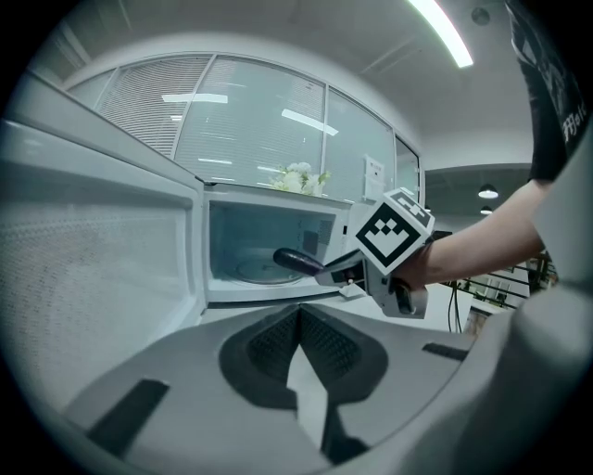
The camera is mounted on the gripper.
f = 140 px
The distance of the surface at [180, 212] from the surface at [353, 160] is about 55.3 inches.
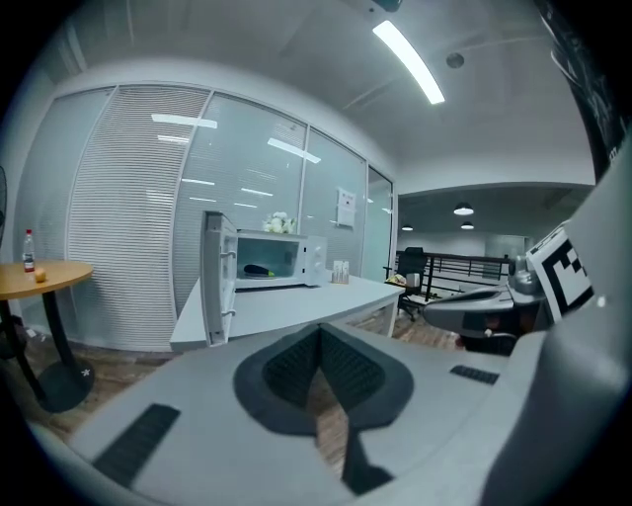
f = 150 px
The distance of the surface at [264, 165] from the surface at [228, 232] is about 46.8 inches.
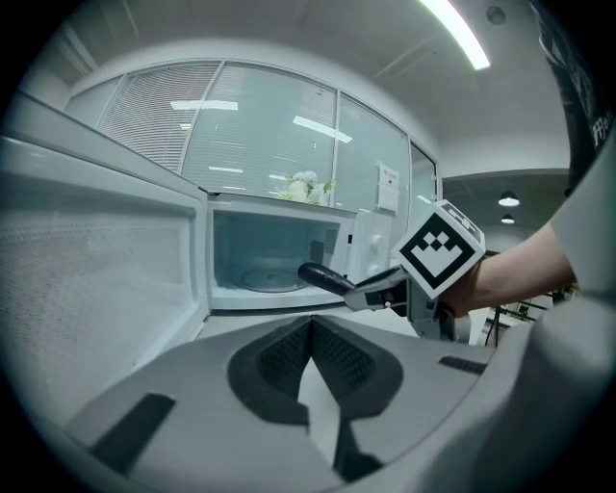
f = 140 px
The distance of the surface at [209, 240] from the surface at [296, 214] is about 7.1 inches.
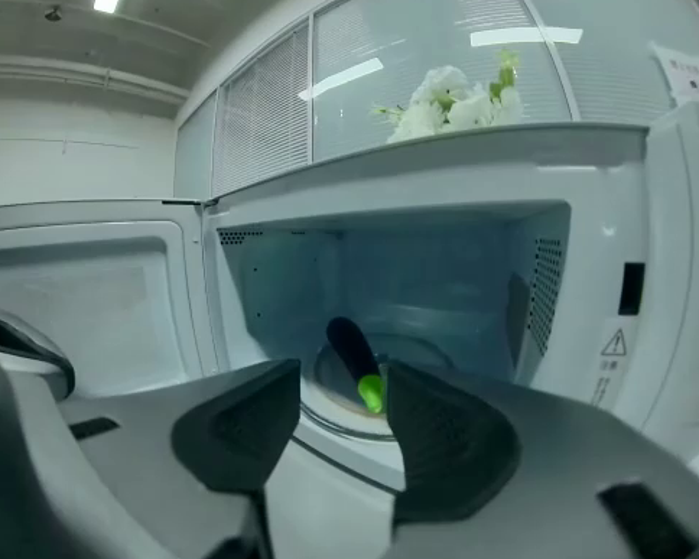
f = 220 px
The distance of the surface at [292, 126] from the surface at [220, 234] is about 42.6 inches.
